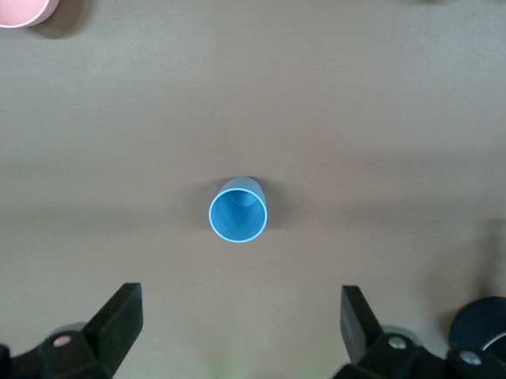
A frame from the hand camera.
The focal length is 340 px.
- How far is the sky blue cup seen at [238, 216] from the end of the gripper fingers?
- 36.3 cm.
